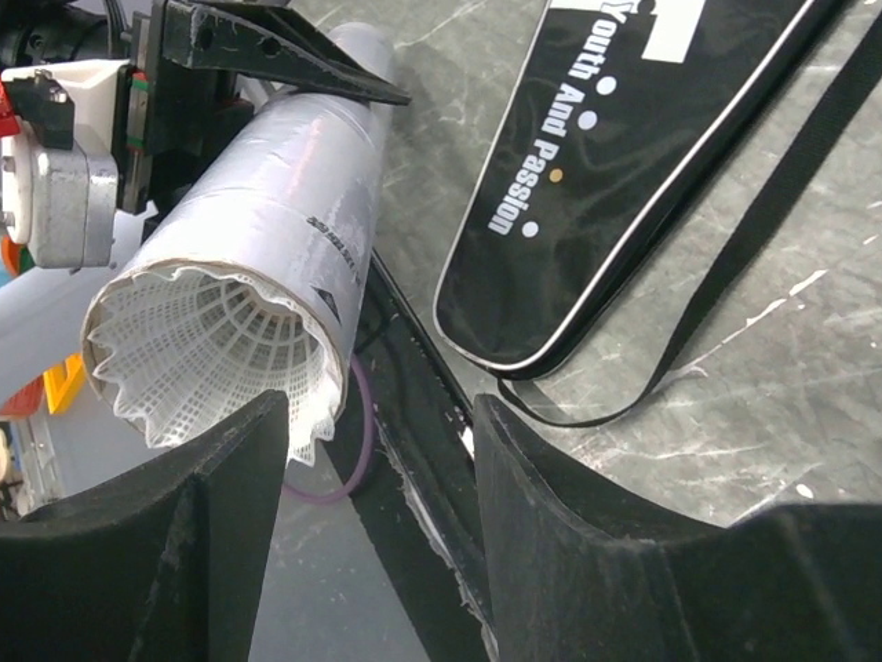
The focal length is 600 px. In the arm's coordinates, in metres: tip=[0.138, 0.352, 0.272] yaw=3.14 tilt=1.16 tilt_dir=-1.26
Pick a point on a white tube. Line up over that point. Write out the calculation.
White tube: at (221, 323)
Where the gripper would land: (644, 424)
Offset right in the picture ~ -0.062 m
Offset up in the picture ~ 0.027 m
Picture right, in the arm's axes = (cos(yaw), sin(yaw)) = (cos(3.14), sin(3.14)) = (-1.000, 0.002)
Picture up, in the arm's axes = (-sin(yaw), cos(yaw)) = (-0.002, -1.000)
Move = offset right * picture right + offset up * picture up = -0.062 * (-1.000, 0.002) + 0.027 * (-0.002, -1.000) = (0.062, -0.027) m
New position = tip + move = (0.138, 0.352) + (0.062, -0.027) = (0.200, 0.325) m
Distance to move = sqrt(0.062**2 + (-0.027)**2) = 0.068 m
Lined up to begin with (within 0.02 m)? 0.068 >= 0.02, so no
